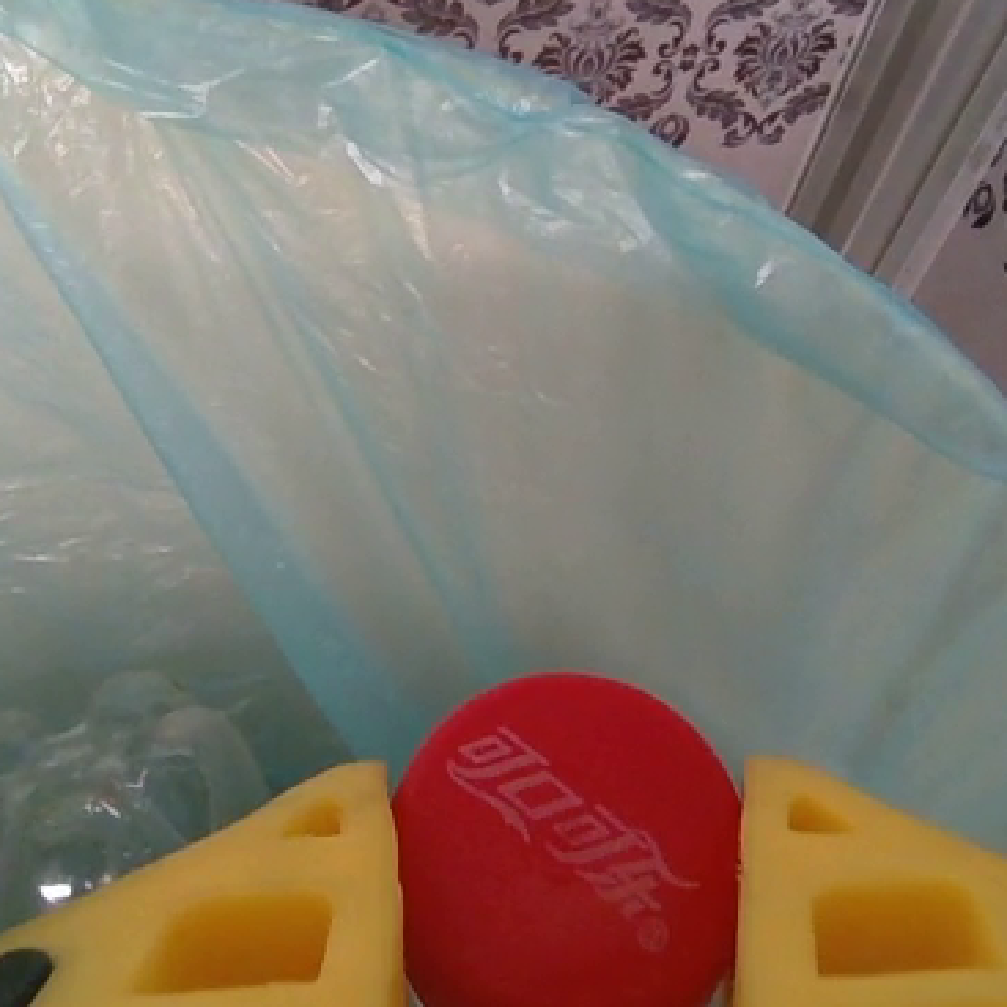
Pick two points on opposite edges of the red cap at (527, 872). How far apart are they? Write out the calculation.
Real size ≈ 2.3 cm
Edge pixels: (401, 872), (739, 872)
Size in pixels = 739 − 401 = 338 px
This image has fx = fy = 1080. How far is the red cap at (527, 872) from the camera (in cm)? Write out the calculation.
Depth = focal length × real size ÷ size in pixels = 1080 × 2.3 ÷ 338 = 7.3 cm
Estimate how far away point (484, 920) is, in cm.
6.7
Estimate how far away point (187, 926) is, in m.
0.07
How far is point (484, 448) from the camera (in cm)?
17.8
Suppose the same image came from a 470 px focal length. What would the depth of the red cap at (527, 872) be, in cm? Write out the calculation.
Depth = focal length × real size ÷ size in pixels = 470 × 2.3 ÷ 338 = 3.2 cm
